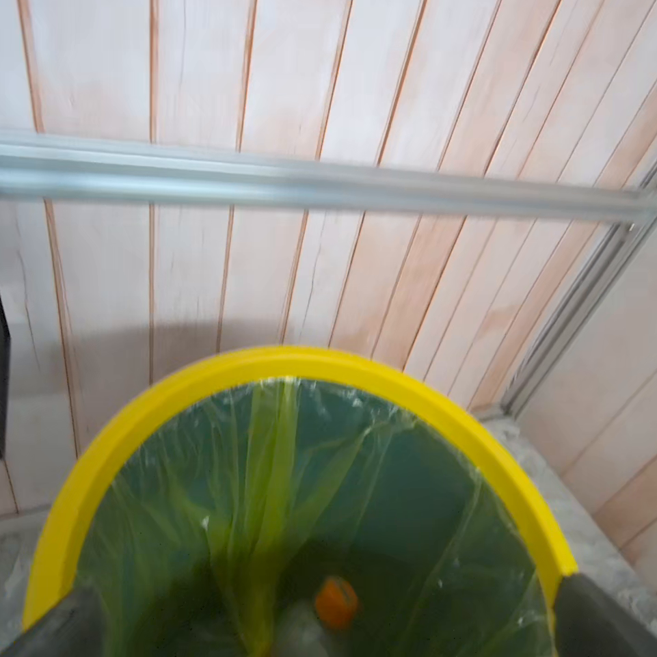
**gripper has to go left to reach the bin located at (183, 381)?
a. Yes
b. No**
a. Yes

**Determine the axial distance between the fingertips and the bin located at (183, 381).
a. 186 millimeters
b. 89 millimeters**
a. 186 millimeters

